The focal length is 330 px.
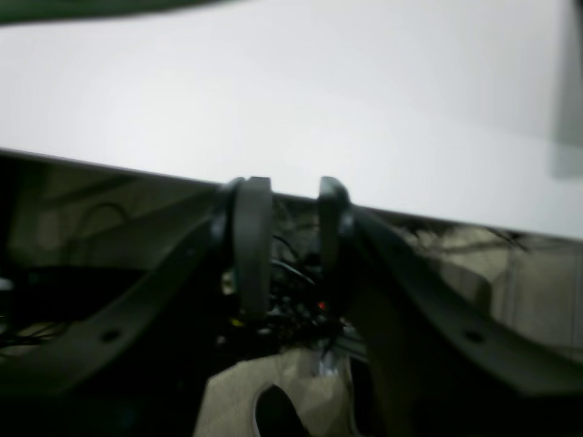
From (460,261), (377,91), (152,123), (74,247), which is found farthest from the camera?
(460,261)

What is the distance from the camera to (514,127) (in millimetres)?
256

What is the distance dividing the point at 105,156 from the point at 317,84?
0.353 ft

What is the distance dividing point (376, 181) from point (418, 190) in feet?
0.107

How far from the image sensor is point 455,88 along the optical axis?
22.8 cm

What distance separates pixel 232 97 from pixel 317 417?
3.329 ft

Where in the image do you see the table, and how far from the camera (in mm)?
(287,90), 168 mm

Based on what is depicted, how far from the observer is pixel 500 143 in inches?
9.59

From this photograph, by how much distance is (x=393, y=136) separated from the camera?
7.71 inches

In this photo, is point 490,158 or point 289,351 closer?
point 490,158

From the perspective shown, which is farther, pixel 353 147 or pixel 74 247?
pixel 74 247

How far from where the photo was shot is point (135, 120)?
13.5 cm

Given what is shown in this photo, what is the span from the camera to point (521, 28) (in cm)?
28.1

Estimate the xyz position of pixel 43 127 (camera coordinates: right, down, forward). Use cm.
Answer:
(-8.8, -3.2, 12.2)

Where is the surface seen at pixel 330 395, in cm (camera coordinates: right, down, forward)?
(11.5, 52.3, 97.6)

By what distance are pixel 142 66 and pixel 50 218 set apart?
684 mm

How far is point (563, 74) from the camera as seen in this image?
301 millimetres

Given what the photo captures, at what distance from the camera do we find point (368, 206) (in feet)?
0.596
